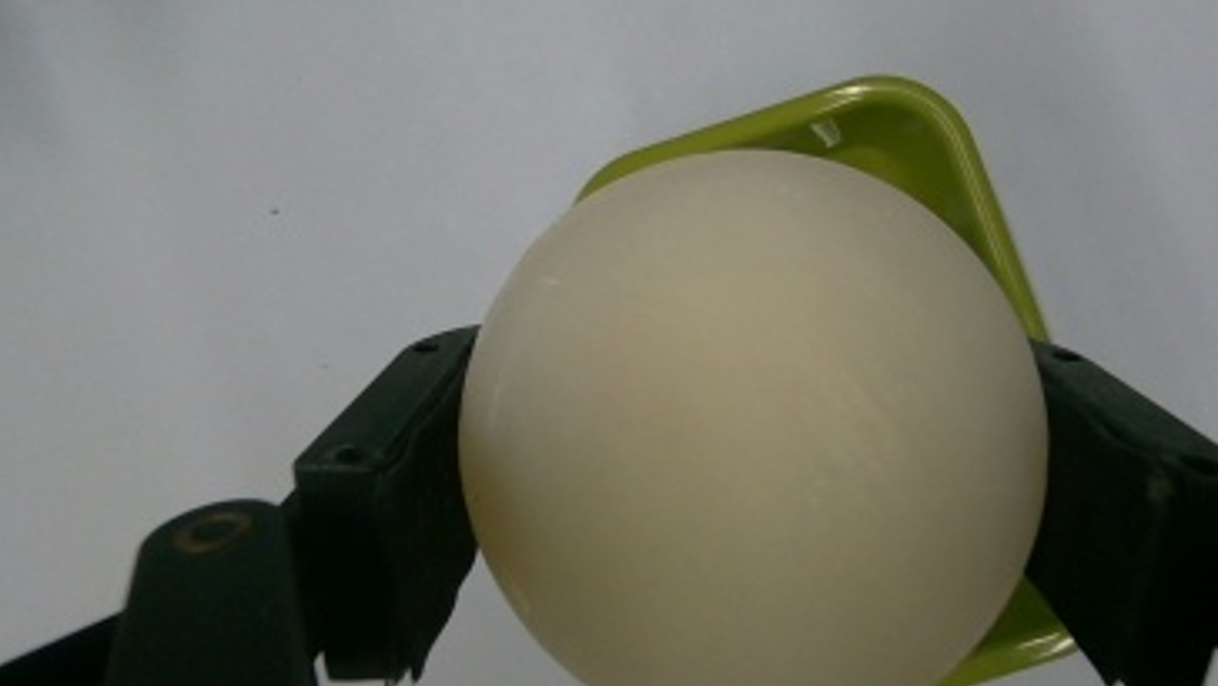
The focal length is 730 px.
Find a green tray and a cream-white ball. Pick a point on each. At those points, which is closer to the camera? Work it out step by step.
Green tray: pixel (878, 125), depth ≈ 16.8 cm
Cream-white ball: pixel (754, 419), depth ≈ 7.0 cm
Compare the depths: 7.0 < 16.8
Closer: cream-white ball
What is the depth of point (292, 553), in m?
0.062
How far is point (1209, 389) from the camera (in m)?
0.183
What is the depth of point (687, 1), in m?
0.202
